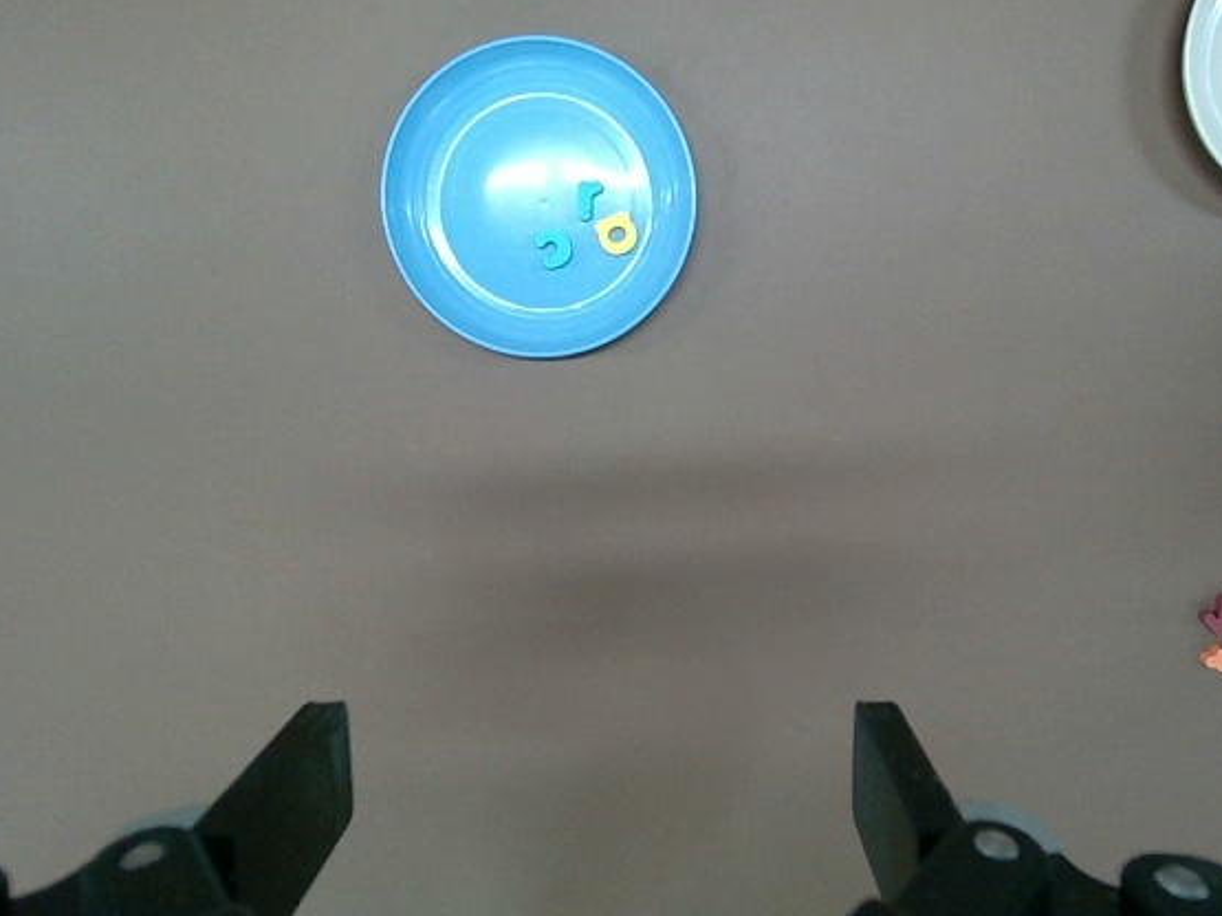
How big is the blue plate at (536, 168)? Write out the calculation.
True span ≈ 19.5 cm
Edges: (538, 38), (538, 355)
Span in the image = 355 - 38 = 317 px
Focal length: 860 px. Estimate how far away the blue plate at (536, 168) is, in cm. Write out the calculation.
Distance from the camera = focal length * true span / span in the image = 860 * 19.5 / 317 = 52.9 cm
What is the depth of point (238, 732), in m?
0.61
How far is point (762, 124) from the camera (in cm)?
54.7
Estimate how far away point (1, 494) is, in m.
0.58
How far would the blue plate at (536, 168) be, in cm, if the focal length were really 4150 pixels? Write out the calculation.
Distance from the camera = focal length * true span / span in the image = 4150 * 19.5 / 317 = 255.3 cm
